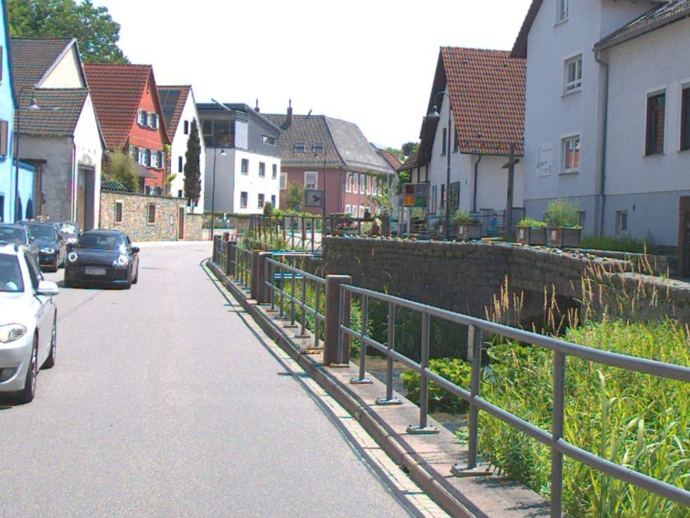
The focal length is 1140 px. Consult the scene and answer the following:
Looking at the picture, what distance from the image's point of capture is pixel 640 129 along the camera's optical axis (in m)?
34.5

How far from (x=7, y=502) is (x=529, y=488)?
10.5 feet

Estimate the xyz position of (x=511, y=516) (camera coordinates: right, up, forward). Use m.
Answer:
(0.95, -1.41, 6.45)

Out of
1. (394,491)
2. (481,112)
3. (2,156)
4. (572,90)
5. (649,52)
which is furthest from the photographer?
(481,112)

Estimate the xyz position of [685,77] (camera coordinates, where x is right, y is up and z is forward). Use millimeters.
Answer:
(9511, 4836, 31302)

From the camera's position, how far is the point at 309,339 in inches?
707

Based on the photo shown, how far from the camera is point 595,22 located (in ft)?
124

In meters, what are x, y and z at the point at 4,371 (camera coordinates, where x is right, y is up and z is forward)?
(-3.22, -1.02, 10.95)

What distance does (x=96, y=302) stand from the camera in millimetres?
25584

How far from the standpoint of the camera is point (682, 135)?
31.6 metres

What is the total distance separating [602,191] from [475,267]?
17.1 metres

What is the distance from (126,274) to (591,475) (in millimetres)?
25047

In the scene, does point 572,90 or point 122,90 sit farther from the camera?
point 122,90

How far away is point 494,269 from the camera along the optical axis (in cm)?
2135

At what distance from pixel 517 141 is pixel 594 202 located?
582 inches

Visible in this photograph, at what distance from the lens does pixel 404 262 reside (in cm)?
2345

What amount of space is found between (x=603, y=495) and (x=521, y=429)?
1.25m

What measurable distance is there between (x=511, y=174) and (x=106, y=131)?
39797mm

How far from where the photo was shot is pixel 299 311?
851 inches

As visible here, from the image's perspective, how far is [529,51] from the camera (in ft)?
147

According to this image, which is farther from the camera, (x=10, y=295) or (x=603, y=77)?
(x=603, y=77)

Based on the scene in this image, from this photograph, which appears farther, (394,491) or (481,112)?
(481,112)

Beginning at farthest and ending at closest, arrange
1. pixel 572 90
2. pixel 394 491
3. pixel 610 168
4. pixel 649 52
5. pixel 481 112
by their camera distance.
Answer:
1. pixel 481 112
2. pixel 572 90
3. pixel 610 168
4. pixel 649 52
5. pixel 394 491
